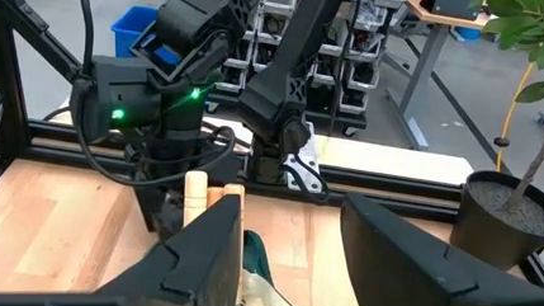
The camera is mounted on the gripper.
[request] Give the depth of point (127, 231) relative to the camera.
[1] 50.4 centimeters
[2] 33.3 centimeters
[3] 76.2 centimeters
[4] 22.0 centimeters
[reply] [1] 50.4 centimeters
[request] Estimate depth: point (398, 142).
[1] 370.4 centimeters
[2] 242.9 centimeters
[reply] [2] 242.9 centimeters
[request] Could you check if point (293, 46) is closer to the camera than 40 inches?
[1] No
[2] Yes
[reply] [2] Yes
